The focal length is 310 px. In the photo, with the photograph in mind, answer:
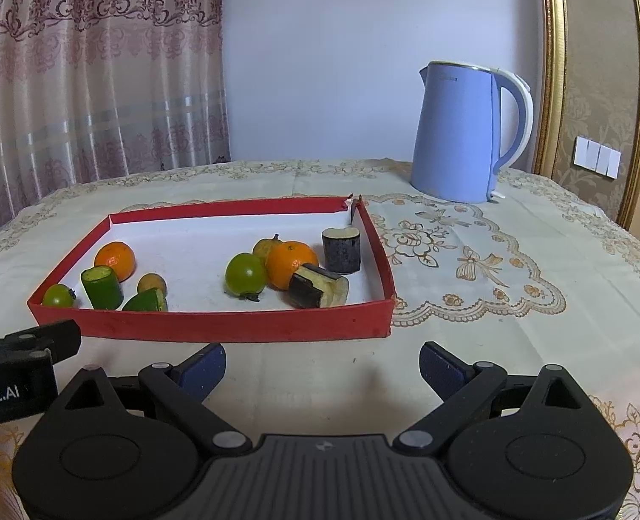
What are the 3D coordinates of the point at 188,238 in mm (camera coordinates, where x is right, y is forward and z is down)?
(-150, 341, -25)

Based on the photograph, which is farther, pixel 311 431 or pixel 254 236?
pixel 254 236

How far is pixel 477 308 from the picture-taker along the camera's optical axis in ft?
0.802

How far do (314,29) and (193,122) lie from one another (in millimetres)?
607

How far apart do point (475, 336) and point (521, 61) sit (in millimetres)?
984

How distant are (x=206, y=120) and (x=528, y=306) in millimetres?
1349

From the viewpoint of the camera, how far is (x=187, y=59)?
3.256ft

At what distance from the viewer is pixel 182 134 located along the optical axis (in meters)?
1.123

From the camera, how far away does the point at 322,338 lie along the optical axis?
214 mm

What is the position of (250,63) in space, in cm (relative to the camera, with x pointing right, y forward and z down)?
(-28.1, 108.3, -79.0)

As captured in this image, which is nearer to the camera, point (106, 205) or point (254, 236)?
point (254, 236)

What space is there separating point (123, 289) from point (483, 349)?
12.29 inches

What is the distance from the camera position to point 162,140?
103.9 cm

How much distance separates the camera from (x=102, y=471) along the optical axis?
0.037 m

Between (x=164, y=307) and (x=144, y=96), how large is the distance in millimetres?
1027

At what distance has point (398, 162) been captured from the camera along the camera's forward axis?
0.647 metres

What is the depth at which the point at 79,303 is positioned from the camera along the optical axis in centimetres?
23.8

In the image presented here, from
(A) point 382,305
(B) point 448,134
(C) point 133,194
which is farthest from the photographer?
(C) point 133,194

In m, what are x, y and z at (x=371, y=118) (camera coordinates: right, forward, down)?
(0.181, 1.039, -0.501)

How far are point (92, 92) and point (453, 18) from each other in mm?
1179

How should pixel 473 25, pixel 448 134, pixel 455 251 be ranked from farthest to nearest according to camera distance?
pixel 473 25, pixel 448 134, pixel 455 251

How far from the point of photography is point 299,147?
1.191 meters
